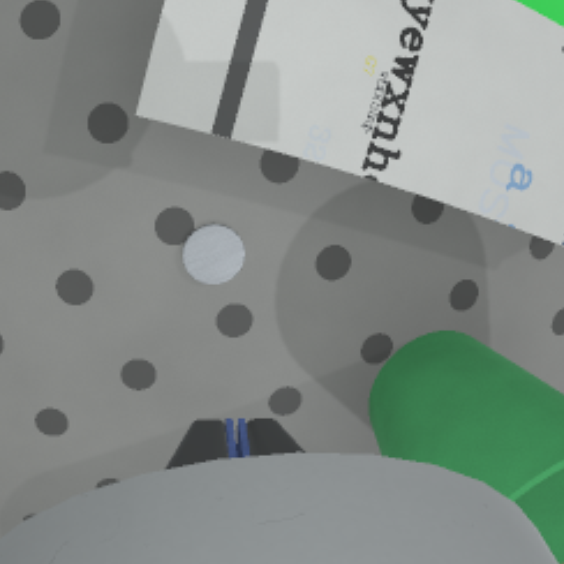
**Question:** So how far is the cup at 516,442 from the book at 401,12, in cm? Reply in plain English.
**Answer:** Somewhere around 13.1 centimeters.

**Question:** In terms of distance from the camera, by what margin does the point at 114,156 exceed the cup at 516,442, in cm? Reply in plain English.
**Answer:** I'd say 3.4 centimeters.

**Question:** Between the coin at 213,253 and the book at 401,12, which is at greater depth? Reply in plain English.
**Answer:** It would be the coin.

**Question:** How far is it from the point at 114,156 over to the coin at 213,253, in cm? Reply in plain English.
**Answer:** Straight line: 4.8 centimeters.

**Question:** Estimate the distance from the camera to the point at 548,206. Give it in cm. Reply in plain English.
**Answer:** About 20.1 centimeters.

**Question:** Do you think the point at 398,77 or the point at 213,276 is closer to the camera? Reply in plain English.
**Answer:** Looks like the point at 398,77.

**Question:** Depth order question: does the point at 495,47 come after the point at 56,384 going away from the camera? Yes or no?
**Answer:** no

